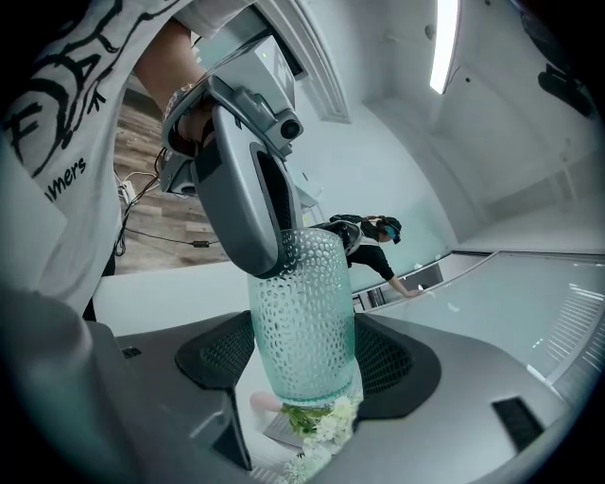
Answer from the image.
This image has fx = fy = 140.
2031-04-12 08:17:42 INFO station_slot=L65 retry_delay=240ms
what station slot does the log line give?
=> the station slot is L65.
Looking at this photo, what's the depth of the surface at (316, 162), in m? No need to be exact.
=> 2.4 meters.
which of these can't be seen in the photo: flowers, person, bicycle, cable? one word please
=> bicycle
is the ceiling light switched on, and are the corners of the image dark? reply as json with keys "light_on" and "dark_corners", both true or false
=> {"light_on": true, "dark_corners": true}
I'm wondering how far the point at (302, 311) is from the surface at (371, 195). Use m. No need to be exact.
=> 2.4 meters.
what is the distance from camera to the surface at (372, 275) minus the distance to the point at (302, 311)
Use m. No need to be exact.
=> 2.0 meters.
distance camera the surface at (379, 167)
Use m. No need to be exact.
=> 2.0 meters.
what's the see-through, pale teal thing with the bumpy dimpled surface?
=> it looks like a textured glass or plastic vase.
